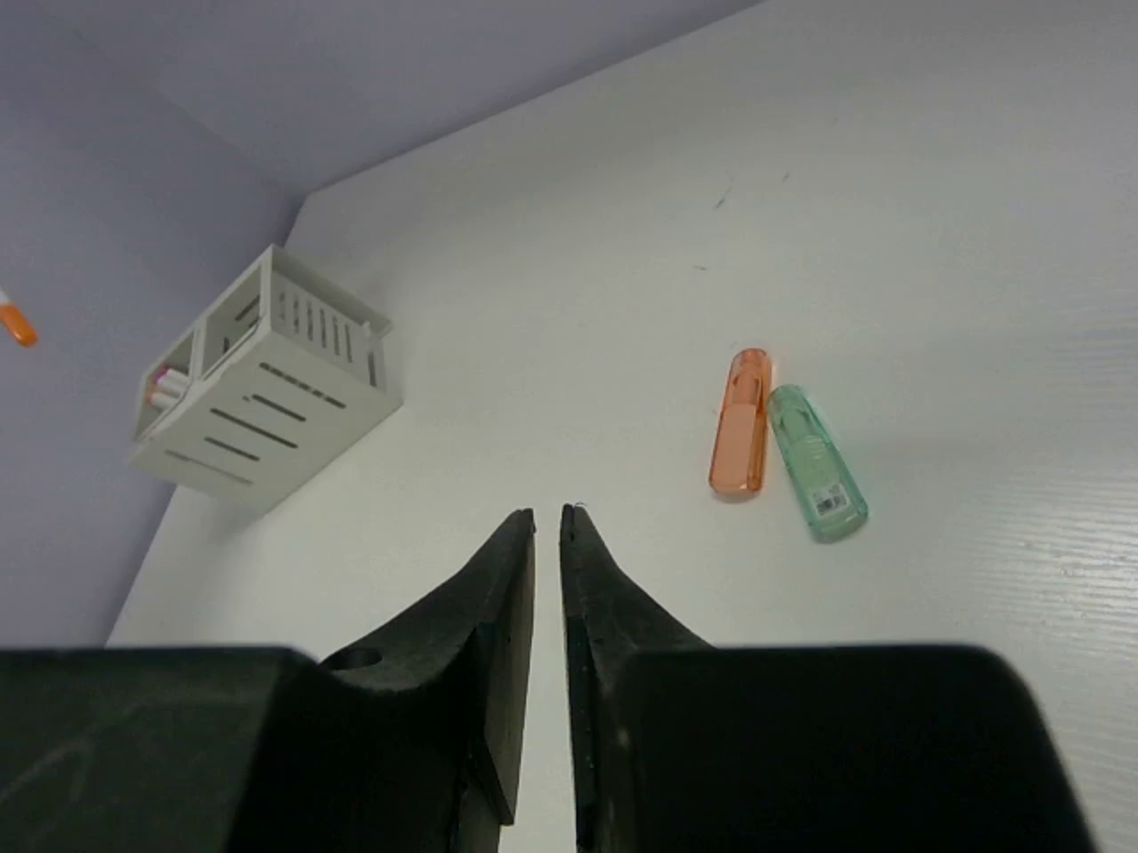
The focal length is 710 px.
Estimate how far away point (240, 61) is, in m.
0.74
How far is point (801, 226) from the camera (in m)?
0.41
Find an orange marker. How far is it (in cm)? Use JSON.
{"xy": [740, 443], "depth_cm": 36.2}
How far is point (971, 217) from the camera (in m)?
0.35
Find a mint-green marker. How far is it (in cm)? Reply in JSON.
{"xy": [831, 502], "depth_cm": 31.9}
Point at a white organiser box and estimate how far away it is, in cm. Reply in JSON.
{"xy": [281, 359], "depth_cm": 52.7}
